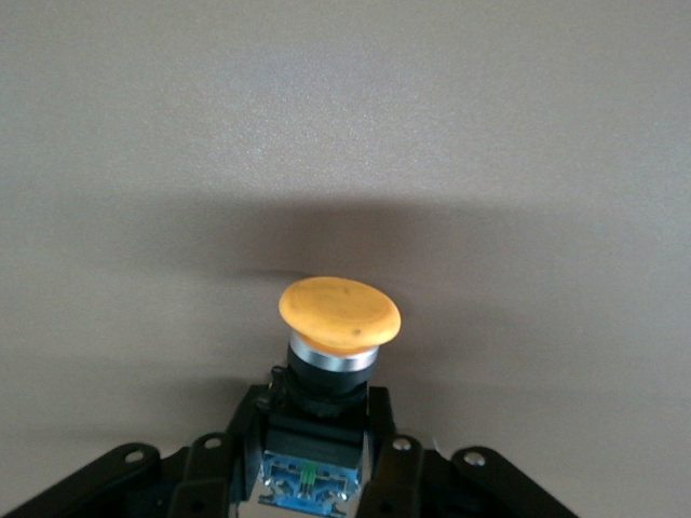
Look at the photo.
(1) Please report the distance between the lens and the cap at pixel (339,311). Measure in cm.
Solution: 12.8
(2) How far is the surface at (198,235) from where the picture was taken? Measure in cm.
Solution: 15.7
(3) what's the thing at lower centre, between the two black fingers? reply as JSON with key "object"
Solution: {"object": "push button with a rounded yellow head"}
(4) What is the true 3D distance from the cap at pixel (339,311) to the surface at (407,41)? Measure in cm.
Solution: 9.7
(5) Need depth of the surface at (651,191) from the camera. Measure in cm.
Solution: 15.5
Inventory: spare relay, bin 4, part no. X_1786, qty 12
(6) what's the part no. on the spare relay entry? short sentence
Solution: The spare relay's part number is X_1786.
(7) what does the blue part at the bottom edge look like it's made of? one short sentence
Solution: It looks like translucent plastic.
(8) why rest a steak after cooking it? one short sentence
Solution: Resting lets the meat hold on to more of its juices when you cut it.
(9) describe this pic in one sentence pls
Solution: A black gripper holds a yellow-topped part with a silver ring and a blue base, in front of a plain grey surface.
